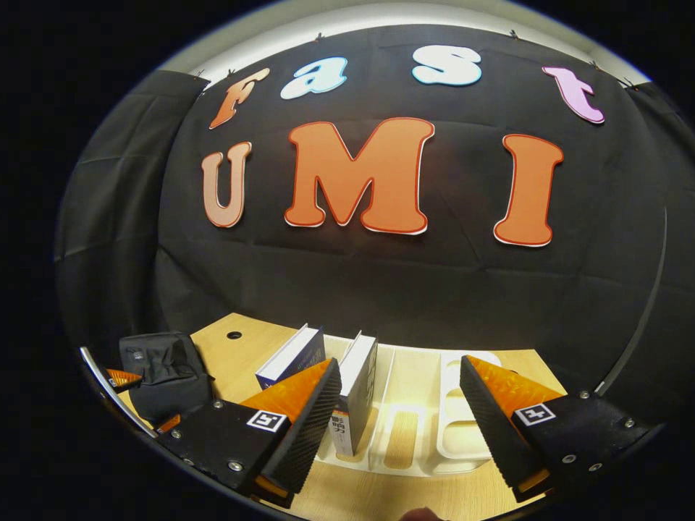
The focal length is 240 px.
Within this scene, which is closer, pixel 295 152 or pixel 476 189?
pixel 476 189

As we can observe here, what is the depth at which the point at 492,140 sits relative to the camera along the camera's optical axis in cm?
35.4

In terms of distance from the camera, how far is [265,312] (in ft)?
2.52

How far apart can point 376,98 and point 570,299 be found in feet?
2.48

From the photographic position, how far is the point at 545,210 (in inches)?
13.97

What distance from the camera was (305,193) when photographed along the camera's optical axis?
545 millimetres

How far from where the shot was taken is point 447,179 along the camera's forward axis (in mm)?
417

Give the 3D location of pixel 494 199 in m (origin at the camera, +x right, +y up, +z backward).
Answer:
(0.293, 0.147, -0.394)

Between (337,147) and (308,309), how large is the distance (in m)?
0.50

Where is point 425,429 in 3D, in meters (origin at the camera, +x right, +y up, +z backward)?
(0.120, -0.348, -0.299)

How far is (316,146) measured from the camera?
50.0 cm

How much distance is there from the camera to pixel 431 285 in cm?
51.2

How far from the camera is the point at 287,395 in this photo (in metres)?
0.10

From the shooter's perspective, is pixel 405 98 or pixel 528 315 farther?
pixel 528 315

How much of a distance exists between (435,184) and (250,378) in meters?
0.66

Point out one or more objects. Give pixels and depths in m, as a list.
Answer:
- white bookshelf [426, 427]: 0.304 m

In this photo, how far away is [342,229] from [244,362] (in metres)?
0.48

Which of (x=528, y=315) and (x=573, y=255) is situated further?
(x=528, y=315)
